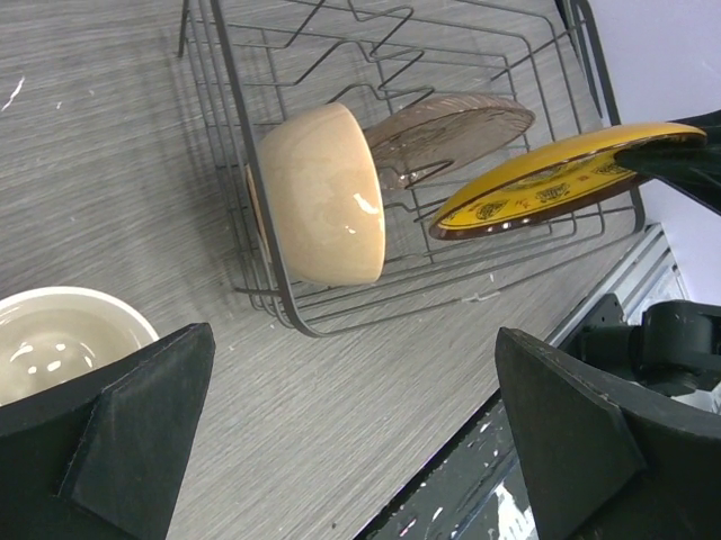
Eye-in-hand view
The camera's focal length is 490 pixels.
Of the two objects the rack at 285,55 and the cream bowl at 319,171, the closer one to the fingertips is the cream bowl.
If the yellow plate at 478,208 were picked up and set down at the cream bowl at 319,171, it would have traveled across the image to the left.
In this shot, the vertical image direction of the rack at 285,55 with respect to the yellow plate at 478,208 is up.
